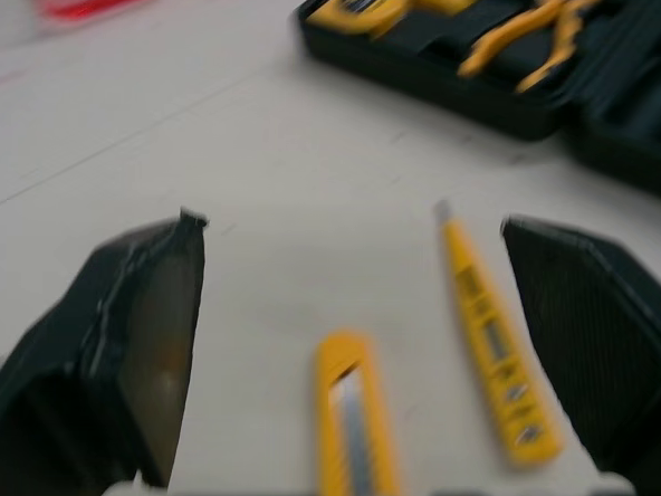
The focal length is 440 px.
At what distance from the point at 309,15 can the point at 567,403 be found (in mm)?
339

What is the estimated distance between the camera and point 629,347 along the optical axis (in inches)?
2.38

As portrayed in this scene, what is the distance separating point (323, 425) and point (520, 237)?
122mm

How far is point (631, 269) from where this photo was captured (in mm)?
65

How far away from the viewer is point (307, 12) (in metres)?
0.338

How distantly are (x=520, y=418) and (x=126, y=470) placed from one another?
15.3cm

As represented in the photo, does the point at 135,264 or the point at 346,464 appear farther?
the point at 346,464

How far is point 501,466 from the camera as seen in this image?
0.527 ft

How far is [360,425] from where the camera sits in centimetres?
17.8

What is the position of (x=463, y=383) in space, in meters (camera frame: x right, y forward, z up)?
(0.056, 0.183, -0.057)

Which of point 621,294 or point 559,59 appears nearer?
point 621,294

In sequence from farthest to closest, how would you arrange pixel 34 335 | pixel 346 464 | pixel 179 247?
1. pixel 346 464
2. pixel 179 247
3. pixel 34 335

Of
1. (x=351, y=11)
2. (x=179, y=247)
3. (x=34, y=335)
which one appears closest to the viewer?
(x=34, y=335)

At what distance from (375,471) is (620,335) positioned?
12.8cm

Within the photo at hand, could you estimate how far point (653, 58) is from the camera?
26.0 centimetres

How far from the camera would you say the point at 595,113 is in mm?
232

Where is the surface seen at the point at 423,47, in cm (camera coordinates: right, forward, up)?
(6.3, 29.7, 13.6)

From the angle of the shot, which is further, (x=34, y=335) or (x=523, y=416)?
(x=523, y=416)

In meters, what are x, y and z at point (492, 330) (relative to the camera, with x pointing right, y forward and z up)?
(0.072, 0.193, -0.036)

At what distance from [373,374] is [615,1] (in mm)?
299

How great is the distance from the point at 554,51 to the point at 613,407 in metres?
0.272

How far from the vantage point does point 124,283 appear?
6.1cm

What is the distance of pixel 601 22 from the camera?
284mm
